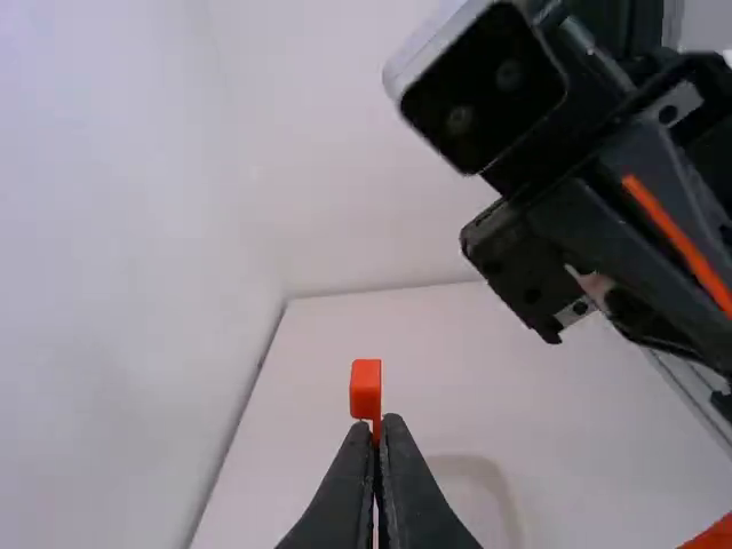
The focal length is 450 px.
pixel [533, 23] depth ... 12.1 centimeters
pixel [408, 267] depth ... 104.2 centimeters
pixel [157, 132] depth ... 62.2 centimeters
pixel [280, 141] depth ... 91.5 centimeters
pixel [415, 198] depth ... 96.2 centimeters
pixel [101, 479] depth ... 43.8 centimeters
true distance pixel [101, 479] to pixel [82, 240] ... 24.2 centimeters
